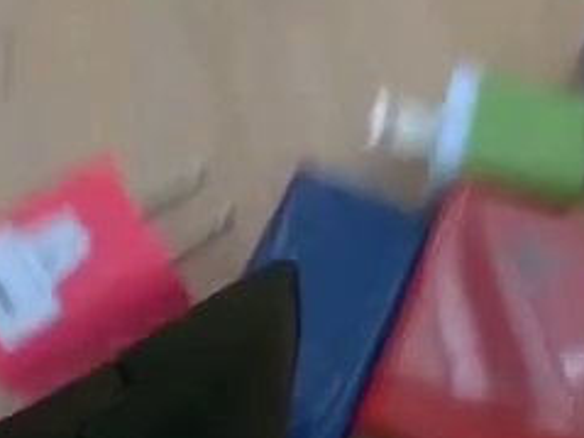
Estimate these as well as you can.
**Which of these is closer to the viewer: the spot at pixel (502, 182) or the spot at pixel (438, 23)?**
spot at pixel (502, 182)

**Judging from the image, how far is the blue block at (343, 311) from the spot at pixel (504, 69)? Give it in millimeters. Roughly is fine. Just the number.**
86

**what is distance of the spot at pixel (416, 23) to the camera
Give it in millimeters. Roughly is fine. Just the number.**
213

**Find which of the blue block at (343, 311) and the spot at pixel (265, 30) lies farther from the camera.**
spot at pixel (265, 30)

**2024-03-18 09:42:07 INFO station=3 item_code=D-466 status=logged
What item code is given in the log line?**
The item code in the log line is D-466.

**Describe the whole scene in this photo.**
A blurry close-up shows several brightly coloured objects lying on a light brown surface. There is a pinkish-red object with two metal prongs, a blue one, a translucent red one and a green one with a pale end. A dark shape, probably part of the gripper, covers some of the lower left.

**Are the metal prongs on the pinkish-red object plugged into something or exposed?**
Exposed

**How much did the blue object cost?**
The photo can't show what the blue object cost.

